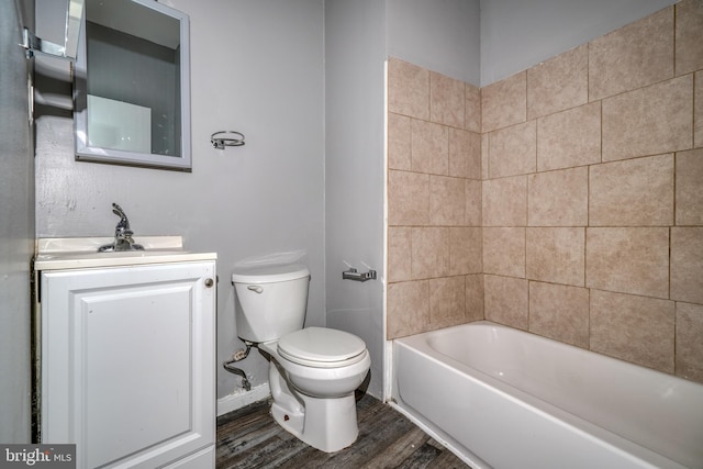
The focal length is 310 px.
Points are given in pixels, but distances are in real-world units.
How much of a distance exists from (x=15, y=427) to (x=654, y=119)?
2198mm

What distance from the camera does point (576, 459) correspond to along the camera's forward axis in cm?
92

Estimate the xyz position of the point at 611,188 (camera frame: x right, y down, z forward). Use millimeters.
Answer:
(1174, -209, 1401)

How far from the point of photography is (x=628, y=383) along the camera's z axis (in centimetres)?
129

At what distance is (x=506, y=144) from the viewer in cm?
185

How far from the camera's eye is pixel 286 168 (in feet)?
6.07

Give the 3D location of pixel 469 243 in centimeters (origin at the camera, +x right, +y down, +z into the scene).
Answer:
(74, 6, 195)

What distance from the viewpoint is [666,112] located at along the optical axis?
1.25m

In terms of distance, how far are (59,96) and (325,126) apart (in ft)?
4.18

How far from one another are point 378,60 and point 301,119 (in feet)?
1.87

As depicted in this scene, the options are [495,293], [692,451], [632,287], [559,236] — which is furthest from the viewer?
[495,293]

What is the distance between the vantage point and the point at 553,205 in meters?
1.62

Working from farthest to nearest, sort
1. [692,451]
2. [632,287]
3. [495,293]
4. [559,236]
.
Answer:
[495,293], [559,236], [632,287], [692,451]

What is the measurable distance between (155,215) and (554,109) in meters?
2.05

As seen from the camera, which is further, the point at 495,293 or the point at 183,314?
the point at 495,293

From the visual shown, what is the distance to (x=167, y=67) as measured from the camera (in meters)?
1.47

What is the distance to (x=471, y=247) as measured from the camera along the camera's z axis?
1.96 m

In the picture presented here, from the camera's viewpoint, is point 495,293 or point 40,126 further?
point 495,293

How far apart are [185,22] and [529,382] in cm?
249

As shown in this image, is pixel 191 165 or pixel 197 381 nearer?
pixel 197 381

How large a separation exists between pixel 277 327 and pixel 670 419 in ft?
5.40

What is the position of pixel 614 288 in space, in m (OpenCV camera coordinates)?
(1.19, 0.24, 1.40)

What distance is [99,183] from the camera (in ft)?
4.32
